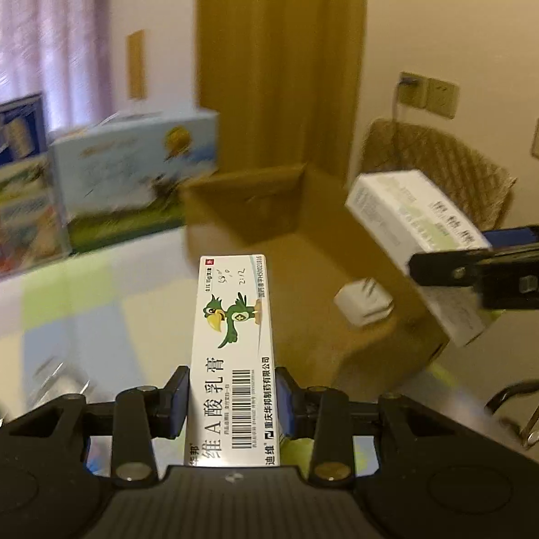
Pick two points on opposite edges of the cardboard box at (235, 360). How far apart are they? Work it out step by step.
Real size ≈ 3.6 cm
Edges: (191, 360), (273, 360)
Apparent size = 273 - 191 = 82 px
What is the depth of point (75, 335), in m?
0.39
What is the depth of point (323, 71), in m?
0.70
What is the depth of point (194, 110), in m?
0.53
